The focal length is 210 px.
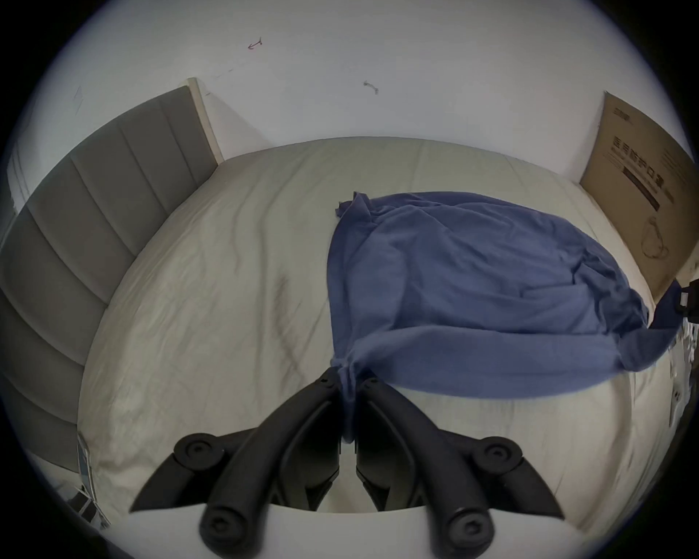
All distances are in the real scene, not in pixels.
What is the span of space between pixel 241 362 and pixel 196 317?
9.7cm

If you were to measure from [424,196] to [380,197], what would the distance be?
6.9 centimetres

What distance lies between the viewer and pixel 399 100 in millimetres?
445

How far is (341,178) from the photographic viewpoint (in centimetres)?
36.1

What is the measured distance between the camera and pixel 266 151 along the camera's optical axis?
1.836 ft

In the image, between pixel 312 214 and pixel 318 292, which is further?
pixel 312 214

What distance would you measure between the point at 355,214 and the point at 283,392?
0.697 feet

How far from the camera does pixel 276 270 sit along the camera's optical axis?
0.237m

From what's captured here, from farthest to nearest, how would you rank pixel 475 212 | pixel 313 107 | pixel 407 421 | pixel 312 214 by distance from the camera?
pixel 313 107
pixel 312 214
pixel 475 212
pixel 407 421

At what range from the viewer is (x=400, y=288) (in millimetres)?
196

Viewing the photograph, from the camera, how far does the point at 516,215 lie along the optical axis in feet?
0.817

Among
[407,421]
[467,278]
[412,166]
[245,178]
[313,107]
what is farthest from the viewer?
[313,107]

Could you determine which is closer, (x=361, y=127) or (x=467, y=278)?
(x=467, y=278)

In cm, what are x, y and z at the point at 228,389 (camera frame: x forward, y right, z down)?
(15.7, -11.6, 10.4)

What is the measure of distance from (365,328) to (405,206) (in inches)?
7.00

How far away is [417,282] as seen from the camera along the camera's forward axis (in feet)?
0.665

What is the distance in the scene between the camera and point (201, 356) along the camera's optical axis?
0.178 m

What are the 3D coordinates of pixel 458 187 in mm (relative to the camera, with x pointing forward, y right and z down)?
(325, 202, -172)

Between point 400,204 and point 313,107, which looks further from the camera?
point 313,107

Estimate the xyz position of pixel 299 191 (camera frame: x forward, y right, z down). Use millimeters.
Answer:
(347, -92, -162)

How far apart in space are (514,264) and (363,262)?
19.1cm

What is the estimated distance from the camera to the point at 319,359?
17.2 centimetres

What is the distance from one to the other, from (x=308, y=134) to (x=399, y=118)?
300mm
